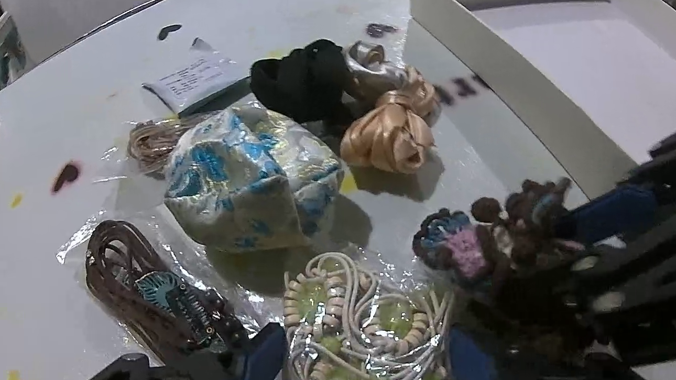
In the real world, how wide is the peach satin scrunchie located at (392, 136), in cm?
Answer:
4.0 centimetres
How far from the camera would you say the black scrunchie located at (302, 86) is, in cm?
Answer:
21.5 centimetres
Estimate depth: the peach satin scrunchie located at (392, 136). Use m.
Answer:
0.204 metres
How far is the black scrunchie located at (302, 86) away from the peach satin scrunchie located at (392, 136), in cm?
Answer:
6.3 centimetres
